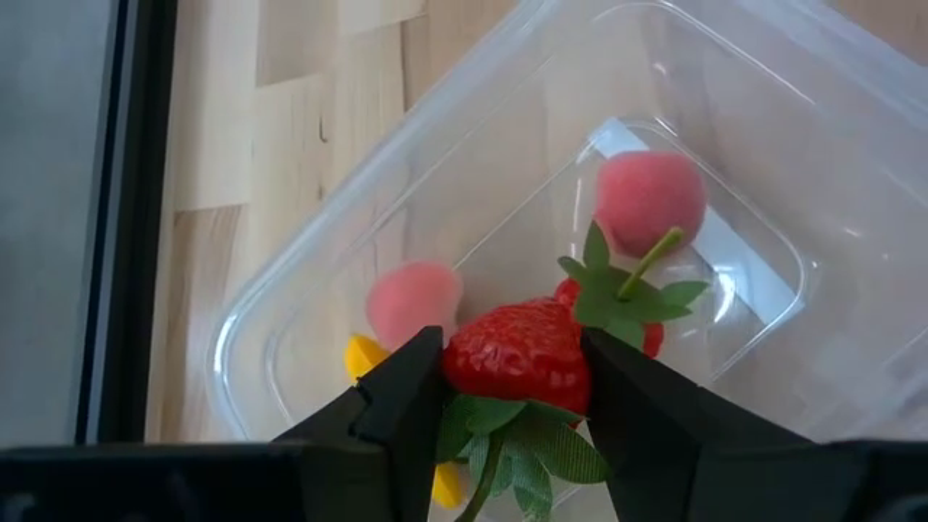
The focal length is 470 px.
Query: What's the actual width across the strawberry at <514, 360>? Report lengths in centimetres.
Result: 2.6 centimeters
Query: How far from the camera would you say the strawberry at <514, 360> is? Report lengths in centimetres.
Result: 9.0 centimeters
Query: What's the distance from my viewpoint to the pink ball at <648, 183>? Report lengths in centimetres.
Result: 12.8 centimeters
Query: Any idea how far the strawberry at <514, 360> is from the pink ball at <648, 183>? Report lengths in centimetres.
Result: 6.9 centimeters
